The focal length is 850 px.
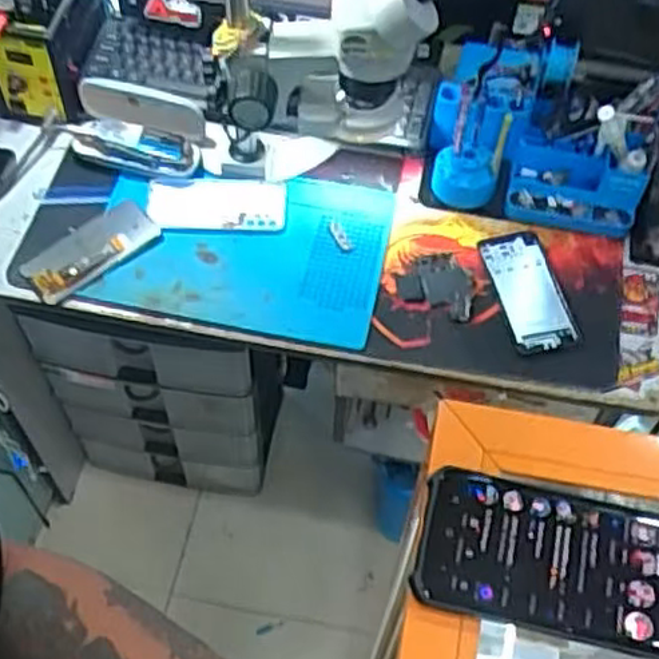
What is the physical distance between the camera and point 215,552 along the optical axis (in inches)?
60.16

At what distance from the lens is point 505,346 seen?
936 millimetres

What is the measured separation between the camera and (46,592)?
0.39 m

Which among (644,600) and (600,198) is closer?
(644,600)

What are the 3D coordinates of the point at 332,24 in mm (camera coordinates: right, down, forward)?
(2, -313, 925)

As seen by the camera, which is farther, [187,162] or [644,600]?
[187,162]

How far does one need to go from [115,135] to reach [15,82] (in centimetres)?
12.6

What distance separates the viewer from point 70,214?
3.345 ft

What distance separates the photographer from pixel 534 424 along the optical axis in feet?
1.47

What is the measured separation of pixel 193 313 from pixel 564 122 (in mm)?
488

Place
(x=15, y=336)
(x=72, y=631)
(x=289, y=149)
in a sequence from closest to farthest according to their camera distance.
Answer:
1. (x=72, y=631)
2. (x=289, y=149)
3. (x=15, y=336)

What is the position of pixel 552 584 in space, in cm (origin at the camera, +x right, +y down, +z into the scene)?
(10.4, 11.9, 38.9)

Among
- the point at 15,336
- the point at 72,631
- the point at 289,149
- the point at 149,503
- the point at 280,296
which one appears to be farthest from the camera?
the point at 149,503

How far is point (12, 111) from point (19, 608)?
82.0 centimetres

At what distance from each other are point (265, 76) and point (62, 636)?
26.94 inches

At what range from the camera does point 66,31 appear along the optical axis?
1050 mm

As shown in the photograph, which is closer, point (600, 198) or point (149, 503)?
point (600, 198)

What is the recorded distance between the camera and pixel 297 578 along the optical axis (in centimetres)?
150.5

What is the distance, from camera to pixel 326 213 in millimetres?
1026

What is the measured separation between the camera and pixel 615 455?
43.5cm

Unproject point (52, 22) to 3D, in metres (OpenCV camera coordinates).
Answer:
(-0.314, -0.344, 0.999)

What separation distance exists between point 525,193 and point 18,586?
2.591 feet

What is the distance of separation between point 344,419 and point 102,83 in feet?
1.73
